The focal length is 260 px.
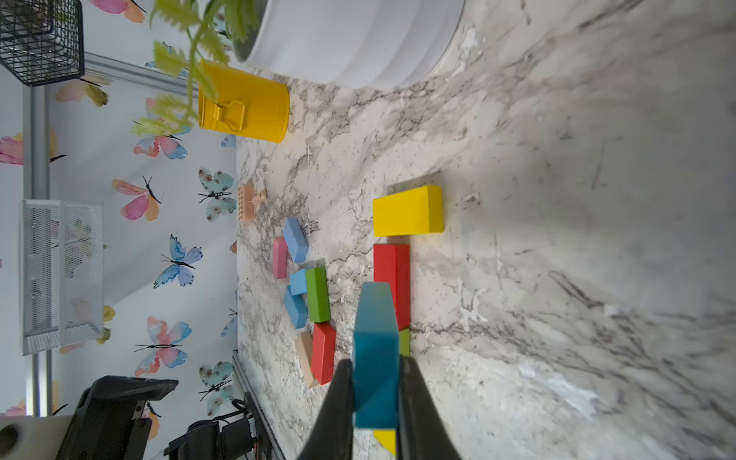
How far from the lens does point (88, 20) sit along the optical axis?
603 millimetres

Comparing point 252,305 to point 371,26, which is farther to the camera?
point 252,305

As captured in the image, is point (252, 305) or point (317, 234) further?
point (252, 305)

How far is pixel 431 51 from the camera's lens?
16.7 centimetres

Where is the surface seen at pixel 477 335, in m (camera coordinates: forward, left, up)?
(0.159, -0.067, -0.061)

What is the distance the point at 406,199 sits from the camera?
184mm

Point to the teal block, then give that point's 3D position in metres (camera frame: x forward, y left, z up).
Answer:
(377, 319), at (0.099, -0.003, -0.032)

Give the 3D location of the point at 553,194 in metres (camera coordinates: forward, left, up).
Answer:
(0.126, -0.090, 0.016)

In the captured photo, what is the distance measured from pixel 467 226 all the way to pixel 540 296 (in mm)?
52

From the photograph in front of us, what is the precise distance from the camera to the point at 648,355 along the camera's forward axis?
0.337 ft

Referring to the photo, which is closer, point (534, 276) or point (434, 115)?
point (534, 276)

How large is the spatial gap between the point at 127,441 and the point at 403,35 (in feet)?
1.42

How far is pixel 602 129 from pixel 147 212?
92.1 cm

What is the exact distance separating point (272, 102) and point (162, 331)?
2.320 ft

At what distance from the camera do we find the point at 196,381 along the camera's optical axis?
0.77 meters

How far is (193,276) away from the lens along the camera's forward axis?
2.506 feet

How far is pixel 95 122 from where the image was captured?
2.083 ft

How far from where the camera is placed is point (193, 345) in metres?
0.76
